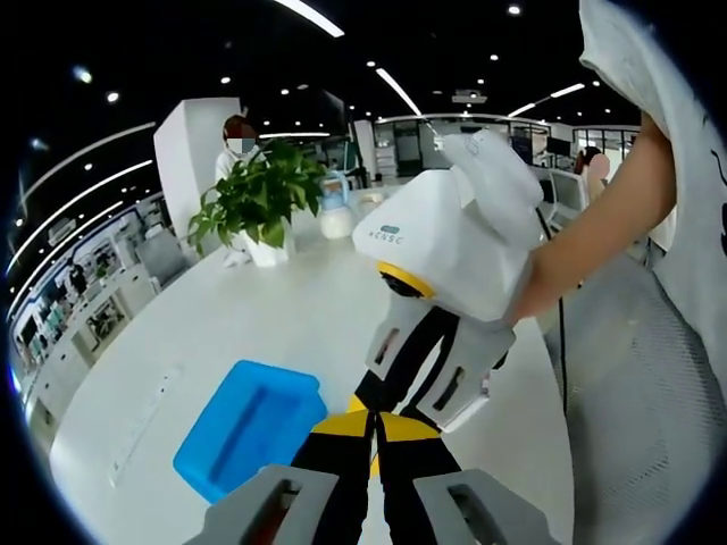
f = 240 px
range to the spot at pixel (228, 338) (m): 0.38
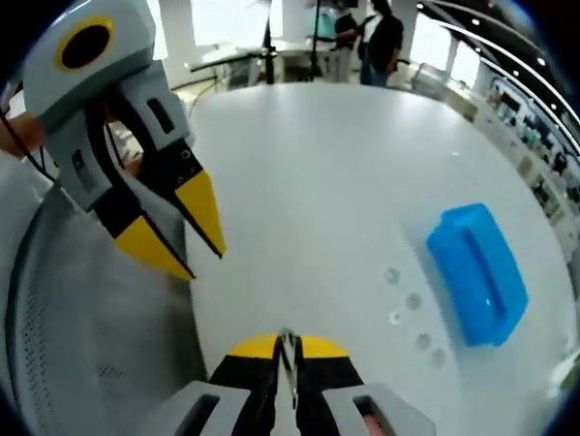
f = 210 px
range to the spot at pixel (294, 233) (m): 0.23
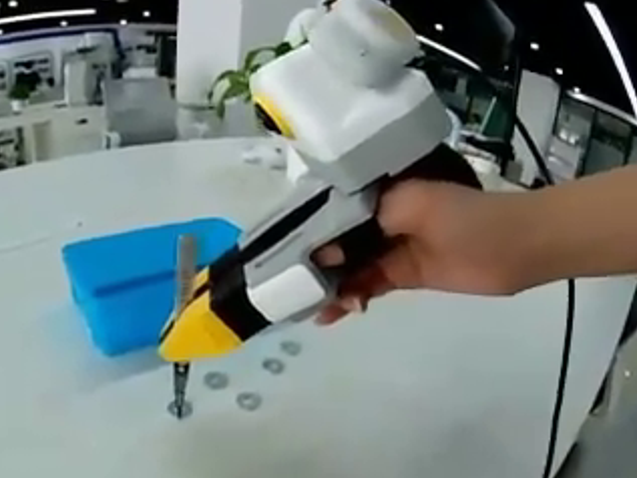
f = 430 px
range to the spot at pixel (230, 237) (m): 0.43
